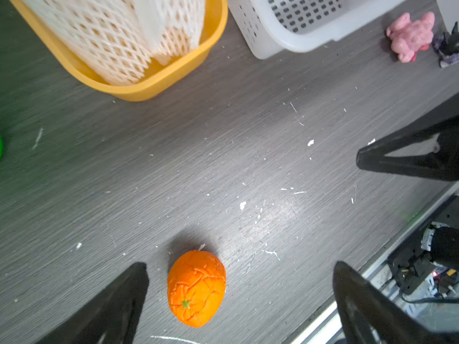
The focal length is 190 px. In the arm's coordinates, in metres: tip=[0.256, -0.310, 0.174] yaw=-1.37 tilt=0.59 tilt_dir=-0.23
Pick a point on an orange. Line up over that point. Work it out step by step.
Orange: at (196, 280)
Where the gripper would land: (202, 215)
Error right in the picture ≈ -0.011 m
Error up in the picture ≈ -0.050 m
Picture right, in the arm's axes = (cos(yaw), sin(yaw)) = (cos(-1.37), sin(-1.37)) = (0.199, -0.980)
Picture up, in the arm's axes = (-sin(yaw), cos(yaw)) = (0.980, 0.199)
Move = error right × picture right + error up × picture up = -0.011 × (0.199, -0.980) + (-0.050) × (0.980, 0.199) = (-0.051, 0.001) m
Target = tip + move = (0.256, -0.310) + (-0.051, 0.001) = (0.205, -0.309) m
Length of the move = √((-0.051)² + 0.001²) = 0.051 m
Lined up before moving (within 0.02 m)? 0.051 ≥ 0.02, so no
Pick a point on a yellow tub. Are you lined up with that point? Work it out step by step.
Yellow tub: at (162, 75)
Where the gripper would land: (202, 215)
Error right in the picture ≈ -0.045 m
Error up in the picture ≈ 0.132 m
Picture right, in the arm's axes = (cos(yaw), sin(yaw)) = (cos(-1.37), sin(-1.37)) = (0.199, -0.980)
Picture up, in the arm's axes = (-sin(yaw), cos(yaw)) = (0.980, 0.199)
Move = error right × picture right + error up × picture up = -0.045 × (0.199, -0.980) + 0.132 × (0.980, 0.199) = (0.120, 0.070) m
Target = tip + move = (0.256, -0.310) + (0.120, 0.070) = (0.376, -0.240) m
Length of the move = √(0.120² + 0.070²) = 0.139 m
Lined up (within 0.02 m)? 0.139 ≥ 0.02, so no
